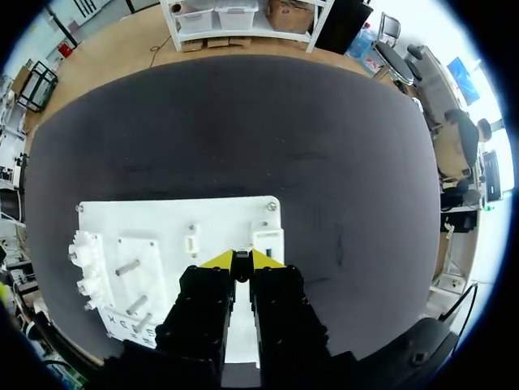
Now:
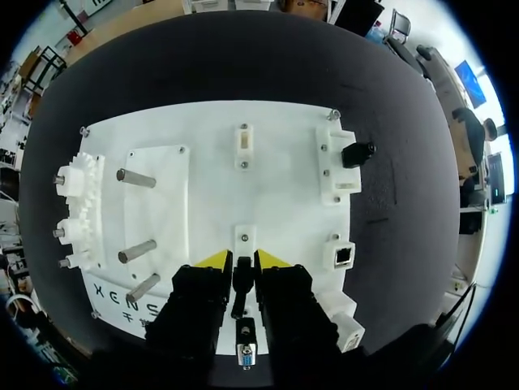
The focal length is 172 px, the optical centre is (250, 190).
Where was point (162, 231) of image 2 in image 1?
[150, 291]
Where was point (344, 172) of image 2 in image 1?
hidden
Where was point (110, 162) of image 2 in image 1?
[106, 240]
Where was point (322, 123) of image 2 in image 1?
[258, 216]
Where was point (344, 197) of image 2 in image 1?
hidden
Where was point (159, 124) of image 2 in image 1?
[135, 217]
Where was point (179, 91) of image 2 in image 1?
[145, 182]
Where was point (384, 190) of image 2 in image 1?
[326, 258]
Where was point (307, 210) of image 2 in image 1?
[244, 283]
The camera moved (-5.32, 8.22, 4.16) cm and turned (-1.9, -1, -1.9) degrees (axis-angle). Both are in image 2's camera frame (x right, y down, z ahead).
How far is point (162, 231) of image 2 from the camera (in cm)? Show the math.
In image 1: (150, 291)
Lens distortion: too large to triangulate
Depth by eye ≈ 12.1 cm
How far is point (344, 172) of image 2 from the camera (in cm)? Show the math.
In image 1: hidden, so can't triangulate
Depth by eye ≈ 11.6 cm
